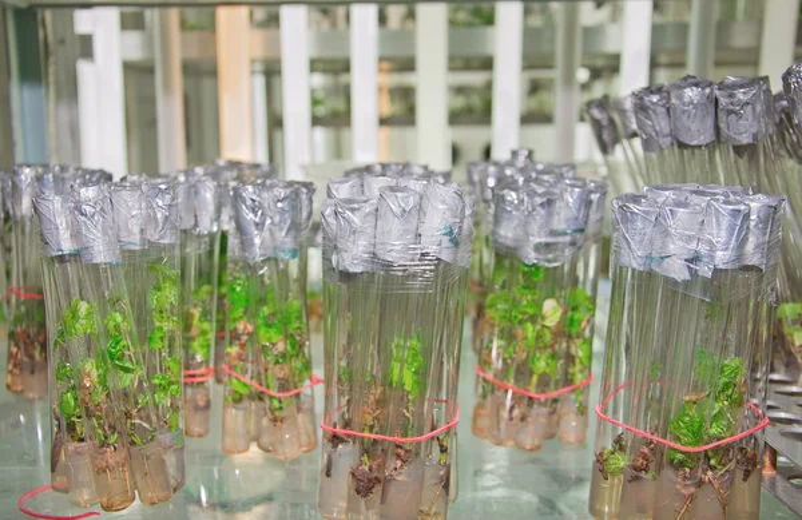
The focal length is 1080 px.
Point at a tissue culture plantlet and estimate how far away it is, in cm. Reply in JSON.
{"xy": [165, 345], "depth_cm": 65.8}
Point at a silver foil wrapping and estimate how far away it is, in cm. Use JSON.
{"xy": [677, 238], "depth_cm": 58.1}
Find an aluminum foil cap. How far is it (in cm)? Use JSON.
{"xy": [443, 221], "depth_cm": 59.3}
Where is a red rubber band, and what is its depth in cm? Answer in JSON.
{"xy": [674, 444], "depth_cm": 59.6}
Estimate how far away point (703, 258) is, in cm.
57.9
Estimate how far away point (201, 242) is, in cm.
75.3
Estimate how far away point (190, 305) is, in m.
0.758
